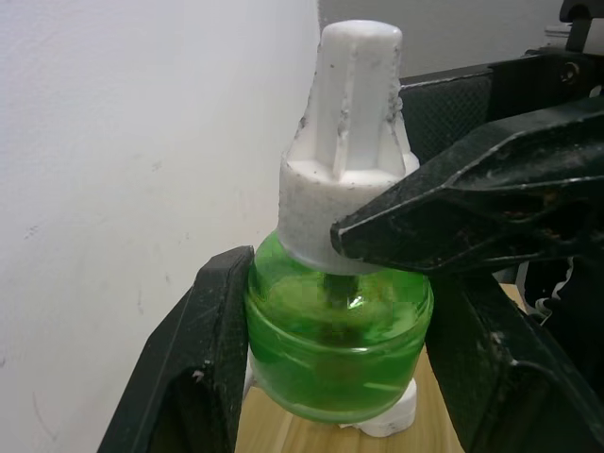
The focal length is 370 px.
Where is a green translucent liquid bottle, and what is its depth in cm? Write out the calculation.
Position in the image: (336, 342)
Opposite edges: (247, 312), (415, 361)
Span in pixels = sqrt((415 - 247)^2 + (361 - 312)^2) = 175 px
Actual span: about 3.5 cm
Distance = focal length * actual span / span in pixels = 370 * 3.5 / 175 = 7.4 cm
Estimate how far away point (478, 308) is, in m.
0.064
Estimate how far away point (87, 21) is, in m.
0.222
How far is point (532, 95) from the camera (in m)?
0.094
